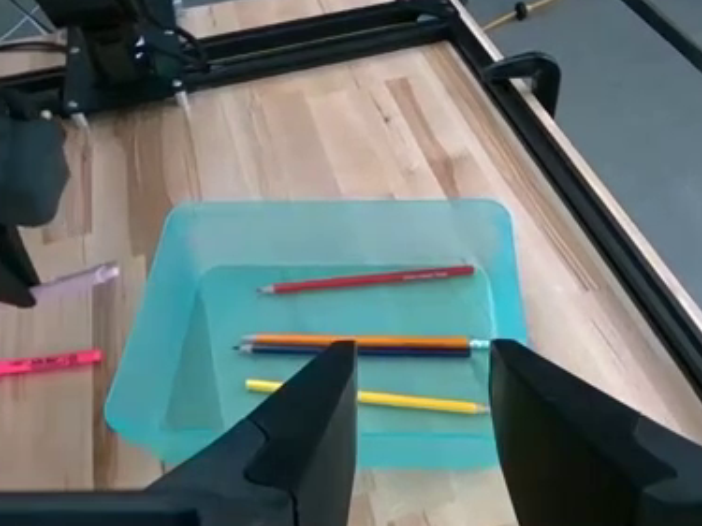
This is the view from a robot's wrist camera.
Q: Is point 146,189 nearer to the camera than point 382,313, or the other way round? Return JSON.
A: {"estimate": "point 382,313"}
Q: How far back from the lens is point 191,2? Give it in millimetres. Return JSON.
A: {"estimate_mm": 2435}
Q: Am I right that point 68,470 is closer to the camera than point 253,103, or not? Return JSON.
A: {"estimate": true}
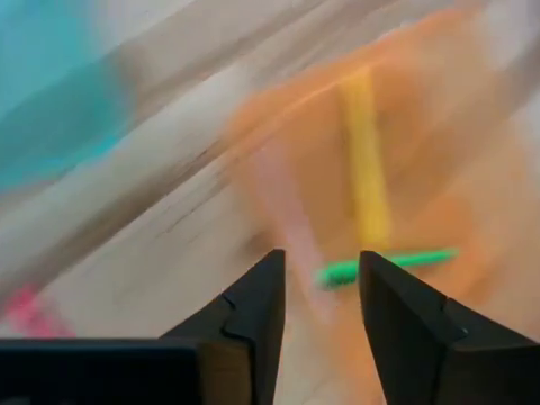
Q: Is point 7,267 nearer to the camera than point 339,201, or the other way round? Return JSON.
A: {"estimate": "point 7,267"}
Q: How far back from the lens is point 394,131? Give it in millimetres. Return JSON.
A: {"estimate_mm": 287}
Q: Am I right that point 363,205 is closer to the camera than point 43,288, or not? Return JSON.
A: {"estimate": false}
